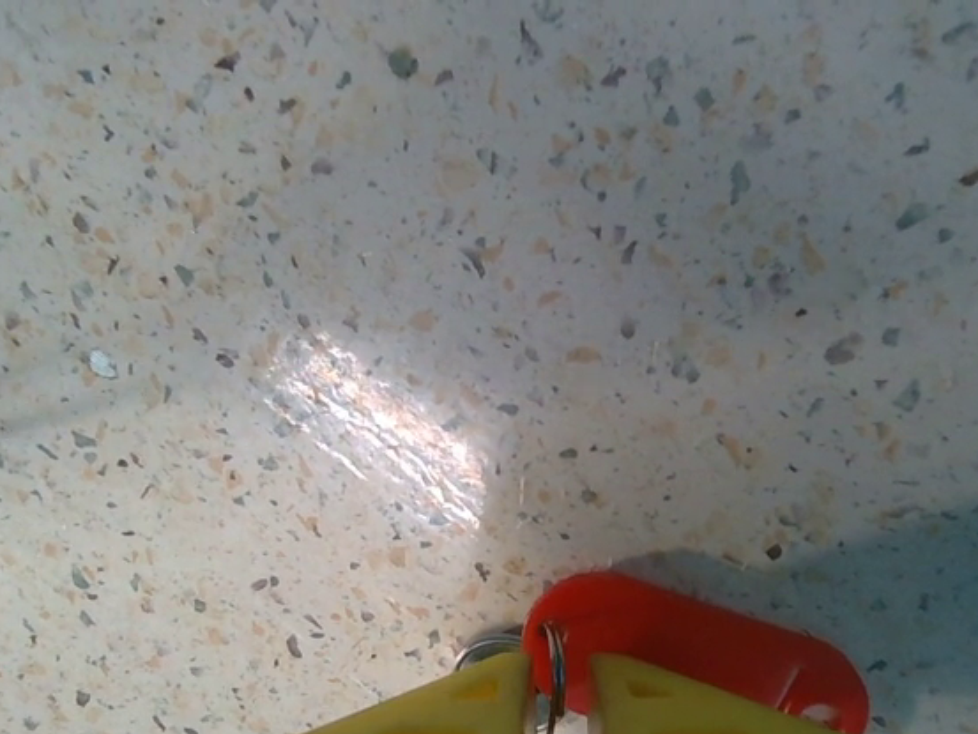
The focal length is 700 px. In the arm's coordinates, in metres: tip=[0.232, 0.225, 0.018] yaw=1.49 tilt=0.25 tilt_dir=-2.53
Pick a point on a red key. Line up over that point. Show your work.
Red key: pixel (690, 648)
Going straight down, the gripper lands at: (563, 678)
Gap right in the image ~ 0.017 m
Gap up in the image ~ 0.004 m
Image right, in the arm's axes = (cos(yaw), sin(yaw)) = (cos(1.49), sin(1.49)) = (0.081, 0.997)
Image up, in the arm's axes = (-sin(yaw), cos(yaw)) = (-0.997, 0.081)
Move = gap right * image right + gap up * image up = 0.017 * (0.081, 0.997) + 0.004 * (-0.997, 0.081) = (-0.003, 0.017) m
Target = tip + move = (0.232, 0.225) + (-0.003, 0.017) = (0.229, 0.242) m
Distance to move = sqrt((-0.003)**2 + 0.017**2) = 0.017 m
Already lined up (within 0.02 m)? 0.017 < 0.02, so yes
